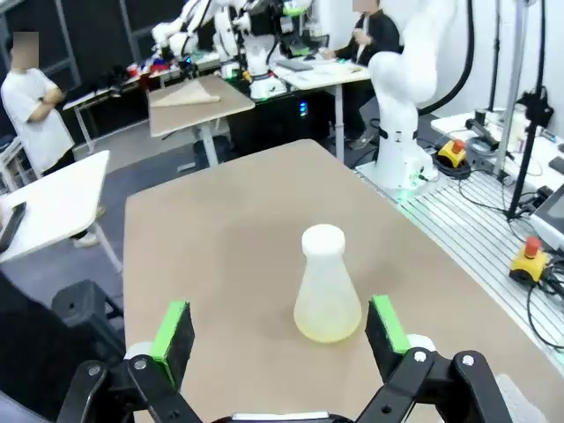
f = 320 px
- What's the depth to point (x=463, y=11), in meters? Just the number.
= 2.048
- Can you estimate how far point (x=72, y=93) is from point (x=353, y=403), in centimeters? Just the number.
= 465.9
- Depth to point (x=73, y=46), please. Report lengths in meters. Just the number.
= 3.499
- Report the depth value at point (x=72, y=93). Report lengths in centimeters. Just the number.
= 344.6
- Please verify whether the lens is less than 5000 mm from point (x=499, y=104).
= Yes
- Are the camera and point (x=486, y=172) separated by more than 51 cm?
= Yes
